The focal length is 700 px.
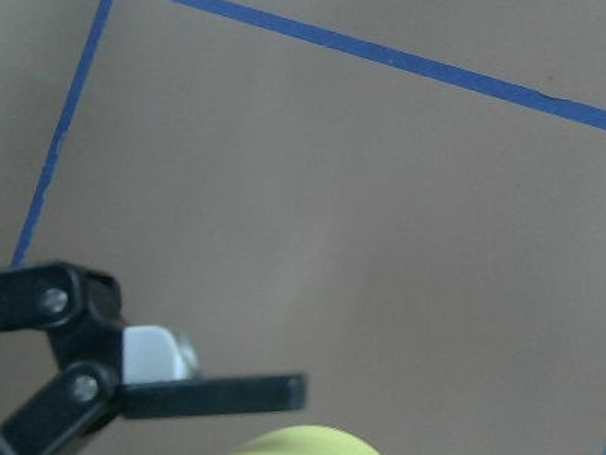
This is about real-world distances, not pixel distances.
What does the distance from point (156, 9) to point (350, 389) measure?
0.28 metres

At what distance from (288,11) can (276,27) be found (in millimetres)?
13

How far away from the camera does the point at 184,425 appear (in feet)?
1.45

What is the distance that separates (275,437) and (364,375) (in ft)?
0.81

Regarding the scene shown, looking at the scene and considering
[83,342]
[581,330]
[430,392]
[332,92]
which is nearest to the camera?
[83,342]

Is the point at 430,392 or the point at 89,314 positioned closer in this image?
the point at 89,314

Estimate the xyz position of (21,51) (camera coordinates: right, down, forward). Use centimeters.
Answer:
(-19.8, -12.5, 51.1)

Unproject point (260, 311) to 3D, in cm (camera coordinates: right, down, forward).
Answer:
(-2.6, 5.1, 42.7)

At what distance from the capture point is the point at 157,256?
1.502 feet

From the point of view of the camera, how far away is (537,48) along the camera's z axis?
37.2 centimetres

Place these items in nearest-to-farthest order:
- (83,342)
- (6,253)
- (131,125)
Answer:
(83,342), (131,125), (6,253)

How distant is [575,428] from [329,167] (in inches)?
7.83

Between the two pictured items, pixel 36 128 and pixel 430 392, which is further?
pixel 36 128

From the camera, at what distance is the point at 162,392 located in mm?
198

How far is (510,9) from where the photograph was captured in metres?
0.38

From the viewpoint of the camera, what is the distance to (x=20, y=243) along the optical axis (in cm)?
50.1

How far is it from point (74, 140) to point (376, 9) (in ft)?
0.74

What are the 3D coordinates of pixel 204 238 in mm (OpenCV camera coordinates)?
(-62, 7, 445)

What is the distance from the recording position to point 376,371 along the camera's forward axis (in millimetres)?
397

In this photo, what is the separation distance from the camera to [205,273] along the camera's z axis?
0.44 m

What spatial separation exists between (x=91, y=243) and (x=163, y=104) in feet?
0.34

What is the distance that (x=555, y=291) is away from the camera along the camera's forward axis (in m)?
0.36

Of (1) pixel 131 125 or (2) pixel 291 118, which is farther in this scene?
(1) pixel 131 125
